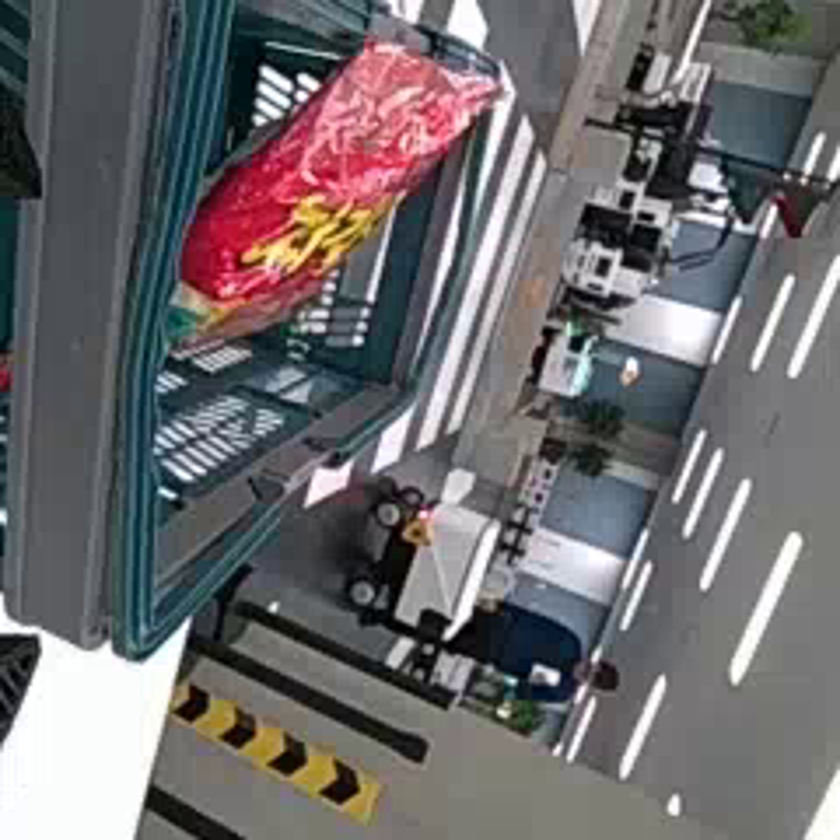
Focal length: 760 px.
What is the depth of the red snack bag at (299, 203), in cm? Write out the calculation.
Real size ≈ 15.9 cm
Endpoints: (175, 340), (429, 60)
Size in the image = √((429 - 175)² + (340 - 60)²) = 378 px
Distance = focal length · real size / size in the image = 760 · 15.9 / 378 = 32.0 cm
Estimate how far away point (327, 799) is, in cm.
239.4
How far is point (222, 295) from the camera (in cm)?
33.0
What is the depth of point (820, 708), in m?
4.215
